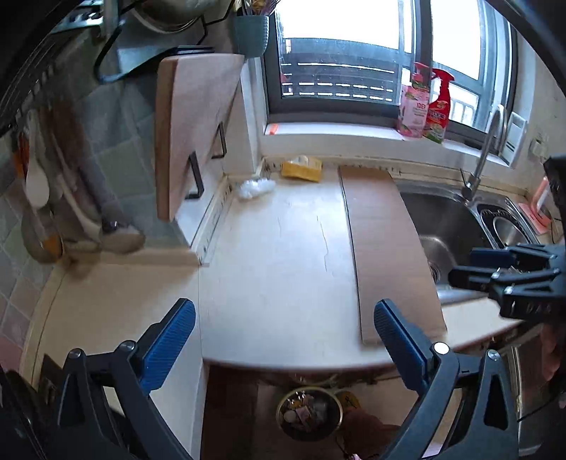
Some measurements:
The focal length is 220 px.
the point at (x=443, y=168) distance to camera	594mm
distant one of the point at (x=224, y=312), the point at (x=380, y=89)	the point at (x=380, y=89)
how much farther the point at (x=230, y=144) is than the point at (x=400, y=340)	435mm
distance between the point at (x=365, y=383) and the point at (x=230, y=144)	1084mm
